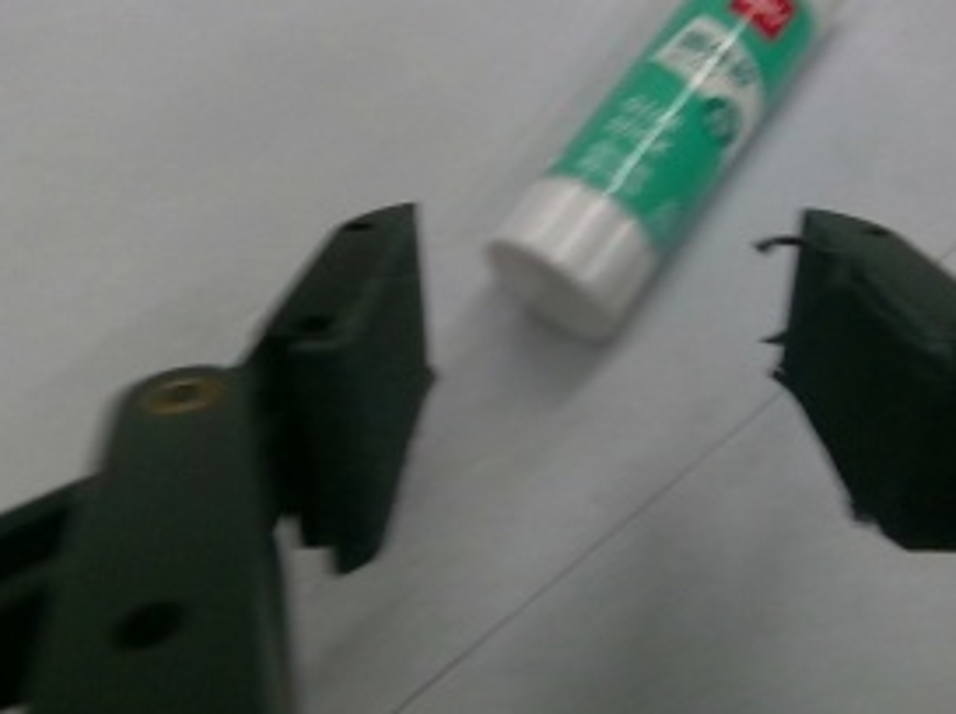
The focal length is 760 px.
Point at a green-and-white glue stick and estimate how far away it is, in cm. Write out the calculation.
Pixel: (681, 110)
Edge pixels: (630, 64), (745, 145)
Size in the image = √((745 − 630)² + (145 − 64)²) = 141 px
Real size ≈ 2.5 cm
Depth = focal length × real size ÷ size in the image = 760 × 2.5 ÷ 141 = 13.5 cm
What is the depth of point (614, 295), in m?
0.122
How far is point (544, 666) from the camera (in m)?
0.121
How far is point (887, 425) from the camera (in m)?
0.083
